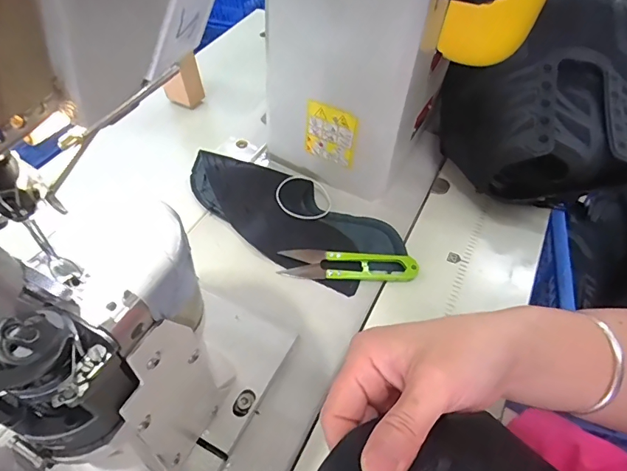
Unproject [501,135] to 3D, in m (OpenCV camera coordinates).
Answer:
(0.183, -0.097, 0.427)

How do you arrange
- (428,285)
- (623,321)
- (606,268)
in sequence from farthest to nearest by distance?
(606,268)
(428,285)
(623,321)

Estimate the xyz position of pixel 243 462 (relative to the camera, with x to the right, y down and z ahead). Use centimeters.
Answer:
(-4.6, 14.9, 28.9)

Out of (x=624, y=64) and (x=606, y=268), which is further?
(x=606, y=268)

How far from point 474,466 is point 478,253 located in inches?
8.16

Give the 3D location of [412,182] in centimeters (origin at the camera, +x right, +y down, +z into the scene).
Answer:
(10.4, -5.6, 46.3)

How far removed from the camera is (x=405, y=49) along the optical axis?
317 mm

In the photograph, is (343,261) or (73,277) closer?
(73,277)

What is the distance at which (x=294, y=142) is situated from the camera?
0.429m

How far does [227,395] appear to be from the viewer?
305 mm

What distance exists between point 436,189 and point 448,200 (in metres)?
0.017

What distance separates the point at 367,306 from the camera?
0.372 m

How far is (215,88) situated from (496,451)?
52.0 centimetres

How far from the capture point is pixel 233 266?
0.383 meters

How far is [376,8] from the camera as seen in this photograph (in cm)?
30.0

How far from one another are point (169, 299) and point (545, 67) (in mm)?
430

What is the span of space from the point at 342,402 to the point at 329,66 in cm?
25.6

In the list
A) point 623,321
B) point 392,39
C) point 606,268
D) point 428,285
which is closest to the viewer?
point 623,321

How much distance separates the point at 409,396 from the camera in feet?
0.668

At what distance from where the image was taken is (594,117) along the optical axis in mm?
413

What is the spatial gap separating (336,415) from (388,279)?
182 mm

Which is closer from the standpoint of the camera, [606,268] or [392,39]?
[392,39]

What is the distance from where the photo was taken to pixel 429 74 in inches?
15.76
